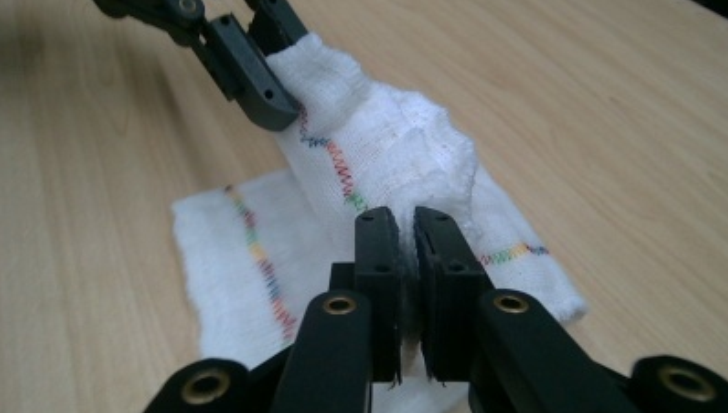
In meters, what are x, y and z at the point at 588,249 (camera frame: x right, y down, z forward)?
(0.112, 0.022, 0.197)

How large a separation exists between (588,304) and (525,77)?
0.168 metres

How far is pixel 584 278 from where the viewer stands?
18.8 cm

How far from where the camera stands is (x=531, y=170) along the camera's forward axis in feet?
0.743

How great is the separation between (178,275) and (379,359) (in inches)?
5.40

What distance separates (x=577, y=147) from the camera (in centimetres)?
24.0

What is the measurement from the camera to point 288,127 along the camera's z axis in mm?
137

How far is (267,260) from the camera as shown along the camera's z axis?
18.5 centimetres

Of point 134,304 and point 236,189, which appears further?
point 236,189

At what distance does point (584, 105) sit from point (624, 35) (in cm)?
10.9

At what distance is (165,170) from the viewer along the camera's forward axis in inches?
8.37

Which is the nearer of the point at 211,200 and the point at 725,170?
the point at 211,200

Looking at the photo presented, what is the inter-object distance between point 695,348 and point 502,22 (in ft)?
0.853

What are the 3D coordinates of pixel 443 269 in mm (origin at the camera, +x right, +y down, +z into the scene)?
(14, 11, 70)

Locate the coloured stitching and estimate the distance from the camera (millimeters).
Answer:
[271,284], 178 millimeters

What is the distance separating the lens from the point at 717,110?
26.8 centimetres

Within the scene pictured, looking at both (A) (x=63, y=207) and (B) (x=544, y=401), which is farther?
(A) (x=63, y=207)

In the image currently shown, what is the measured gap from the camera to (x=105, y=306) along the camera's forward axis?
168 millimetres
